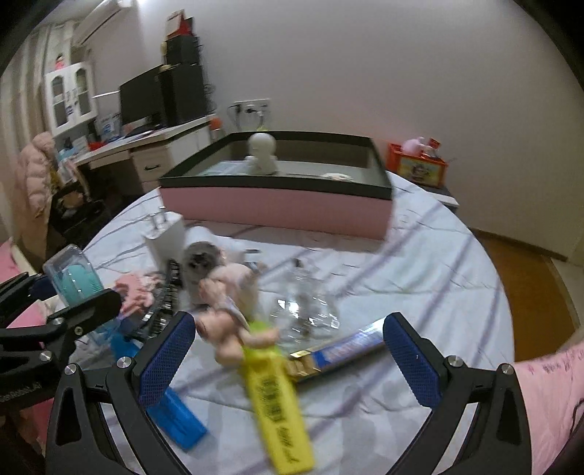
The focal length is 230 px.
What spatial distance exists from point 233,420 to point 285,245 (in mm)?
163

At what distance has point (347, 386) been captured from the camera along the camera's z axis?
118 mm

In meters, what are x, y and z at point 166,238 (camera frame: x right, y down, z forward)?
(-0.108, -0.010, 0.180)

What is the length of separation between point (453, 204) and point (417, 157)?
0.310 meters

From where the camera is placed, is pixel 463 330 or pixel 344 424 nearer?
pixel 344 424

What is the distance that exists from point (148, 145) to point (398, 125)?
4.579 feet

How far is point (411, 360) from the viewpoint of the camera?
0.075m

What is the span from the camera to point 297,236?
234 millimetres

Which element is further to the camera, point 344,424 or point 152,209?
point 152,209

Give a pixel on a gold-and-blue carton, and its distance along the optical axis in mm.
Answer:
[339,354], 121 mm

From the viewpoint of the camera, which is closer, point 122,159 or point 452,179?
point 122,159

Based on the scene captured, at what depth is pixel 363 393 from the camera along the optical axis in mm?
113

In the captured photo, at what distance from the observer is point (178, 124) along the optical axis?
101.1cm

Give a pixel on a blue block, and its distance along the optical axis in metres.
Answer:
(179, 420), 0.090 metres

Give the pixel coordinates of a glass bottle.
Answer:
[302,307]

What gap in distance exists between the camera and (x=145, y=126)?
1215mm

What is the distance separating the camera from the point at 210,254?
0.157 meters

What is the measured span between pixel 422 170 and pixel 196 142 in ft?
4.199

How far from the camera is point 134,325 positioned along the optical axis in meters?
0.140

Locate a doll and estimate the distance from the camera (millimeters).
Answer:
[226, 292], 130 millimeters

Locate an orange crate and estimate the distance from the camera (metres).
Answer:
[416, 164], 0.997 metres

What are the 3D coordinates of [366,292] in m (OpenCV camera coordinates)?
(0.064, 0.034, 0.174)

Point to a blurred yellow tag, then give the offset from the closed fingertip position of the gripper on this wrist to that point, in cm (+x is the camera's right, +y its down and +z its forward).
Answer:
(277,402), offset (-0.7, 4.6, -2.6)
